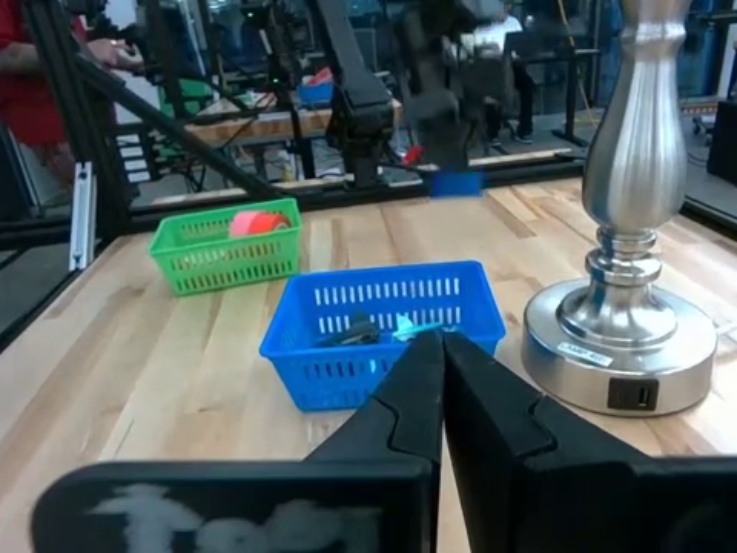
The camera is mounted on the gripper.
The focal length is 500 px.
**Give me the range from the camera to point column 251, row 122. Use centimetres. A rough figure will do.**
It's 174 centimetres away.

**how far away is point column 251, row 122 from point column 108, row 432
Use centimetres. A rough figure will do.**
That's roughly 155 centimetres.

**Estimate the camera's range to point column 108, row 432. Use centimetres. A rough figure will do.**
The camera is 35 centimetres from point column 108, row 432.

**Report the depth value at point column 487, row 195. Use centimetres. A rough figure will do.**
73 centimetres from the camera.

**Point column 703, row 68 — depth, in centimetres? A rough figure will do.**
Roughly 409 centimetres.

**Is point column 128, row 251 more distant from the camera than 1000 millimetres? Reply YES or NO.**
NO.

